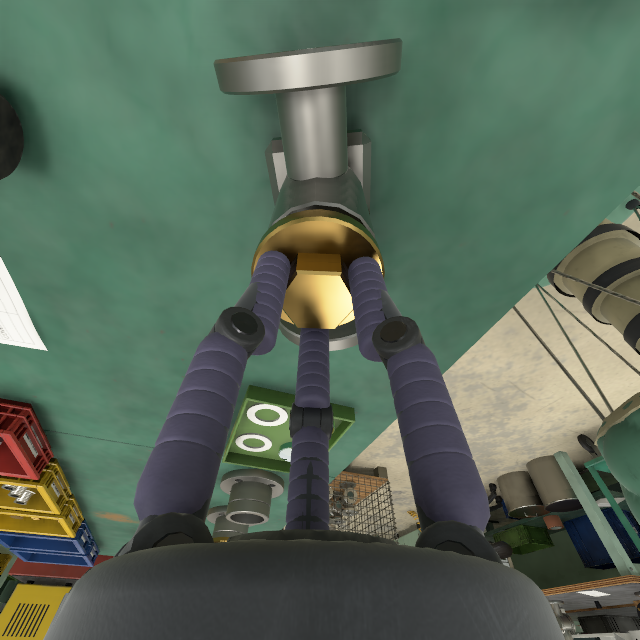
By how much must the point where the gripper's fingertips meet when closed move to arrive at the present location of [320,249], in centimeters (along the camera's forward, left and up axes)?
(0.1, -0.1, 2.3)

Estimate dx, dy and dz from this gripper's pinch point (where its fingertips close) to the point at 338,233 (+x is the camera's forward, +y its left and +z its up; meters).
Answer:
(-0.004, -0.009, 0.029)

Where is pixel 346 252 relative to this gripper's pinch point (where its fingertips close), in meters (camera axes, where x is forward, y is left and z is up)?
(0.002, -0.013, 0.022)

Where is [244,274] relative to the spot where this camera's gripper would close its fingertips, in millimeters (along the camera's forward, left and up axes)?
(153, 69, 35)

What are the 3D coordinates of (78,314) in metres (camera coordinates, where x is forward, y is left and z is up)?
(0.318, 0.252, 0.006)

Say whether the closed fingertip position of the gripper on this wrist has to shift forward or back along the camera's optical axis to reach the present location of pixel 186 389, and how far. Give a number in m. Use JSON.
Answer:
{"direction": "back", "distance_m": 0.060}

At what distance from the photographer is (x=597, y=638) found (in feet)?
7.280

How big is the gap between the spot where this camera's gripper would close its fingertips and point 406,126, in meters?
0.154

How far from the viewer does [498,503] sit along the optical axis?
2773 millimetres

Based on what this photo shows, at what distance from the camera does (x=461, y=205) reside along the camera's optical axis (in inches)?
9.35

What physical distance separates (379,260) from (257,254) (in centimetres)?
5.3

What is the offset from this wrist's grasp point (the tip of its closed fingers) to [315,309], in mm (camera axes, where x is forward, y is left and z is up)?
(3, 1, -2)

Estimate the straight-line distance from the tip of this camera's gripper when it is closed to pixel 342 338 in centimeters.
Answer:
8.7

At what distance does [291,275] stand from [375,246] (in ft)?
0.126

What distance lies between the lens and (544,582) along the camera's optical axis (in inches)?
117.18

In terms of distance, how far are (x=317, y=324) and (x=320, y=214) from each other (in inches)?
1.86

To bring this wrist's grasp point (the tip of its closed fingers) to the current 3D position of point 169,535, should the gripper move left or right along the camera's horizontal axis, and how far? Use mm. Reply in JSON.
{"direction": "left", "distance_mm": 22}

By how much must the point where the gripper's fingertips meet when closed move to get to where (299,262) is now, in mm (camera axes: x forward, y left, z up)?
(-5, 7, 17)

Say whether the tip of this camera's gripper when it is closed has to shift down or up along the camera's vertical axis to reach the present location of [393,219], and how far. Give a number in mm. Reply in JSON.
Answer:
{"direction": "up", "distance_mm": 74}

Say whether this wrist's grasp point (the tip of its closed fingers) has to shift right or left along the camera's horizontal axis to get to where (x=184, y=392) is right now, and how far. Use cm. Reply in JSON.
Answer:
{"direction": "left", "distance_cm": 2.9}
